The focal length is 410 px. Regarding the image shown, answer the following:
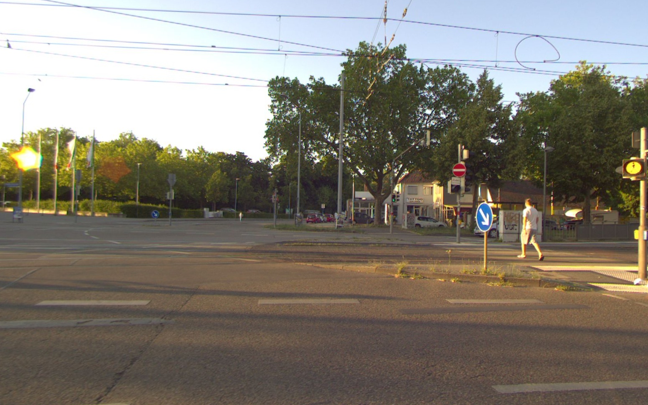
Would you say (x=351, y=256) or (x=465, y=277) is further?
(x=351, y=256)

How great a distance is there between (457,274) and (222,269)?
190 inches

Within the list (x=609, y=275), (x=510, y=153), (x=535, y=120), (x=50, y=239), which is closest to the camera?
(x=609, y=275)

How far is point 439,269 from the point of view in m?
8.41

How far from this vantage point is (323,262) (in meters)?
9.59

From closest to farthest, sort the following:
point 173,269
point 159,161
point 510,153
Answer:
point 173,269, point 510,153, point 159,161

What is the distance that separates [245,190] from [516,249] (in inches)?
2472

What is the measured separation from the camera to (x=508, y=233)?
792 inches

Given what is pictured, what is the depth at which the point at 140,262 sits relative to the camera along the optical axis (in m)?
8.99

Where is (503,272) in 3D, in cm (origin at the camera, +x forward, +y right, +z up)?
(822, 363, -136)

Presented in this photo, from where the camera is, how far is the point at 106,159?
2489 inches

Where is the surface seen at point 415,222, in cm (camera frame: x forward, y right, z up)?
(3777, 845, -174)

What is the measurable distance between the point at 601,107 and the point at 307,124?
2414 centimetres

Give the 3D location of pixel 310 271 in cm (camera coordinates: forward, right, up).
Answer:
(848, -27, -136)

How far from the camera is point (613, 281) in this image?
8391 millimetres

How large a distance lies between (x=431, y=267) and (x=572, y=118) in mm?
31495

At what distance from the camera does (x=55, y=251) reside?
10418 mm

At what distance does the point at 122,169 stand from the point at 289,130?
127 feet

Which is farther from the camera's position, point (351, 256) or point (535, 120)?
point (535, 120)

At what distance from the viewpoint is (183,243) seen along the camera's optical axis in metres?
13.4

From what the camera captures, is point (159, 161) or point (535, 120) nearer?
point (535, 120)

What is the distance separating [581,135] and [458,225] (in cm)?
1172

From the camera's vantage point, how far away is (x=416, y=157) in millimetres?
46898
